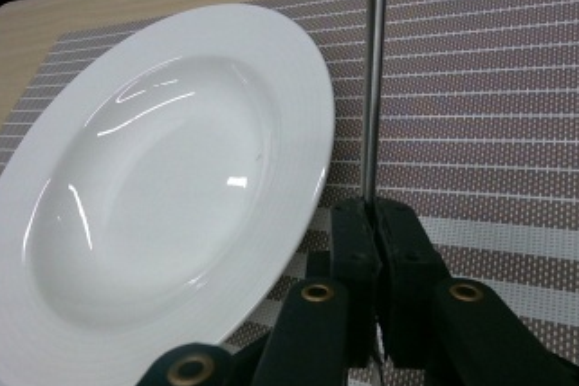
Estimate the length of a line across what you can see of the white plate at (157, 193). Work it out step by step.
Real span ≈ 19.9 cm
Opposite edges: (2, 378), (303, 33)
Apparent span = √((303 − 2)² + (378 − 33)²) = 458 px
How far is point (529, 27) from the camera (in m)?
0.184
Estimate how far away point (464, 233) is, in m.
0.155
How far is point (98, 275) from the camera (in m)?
0.204
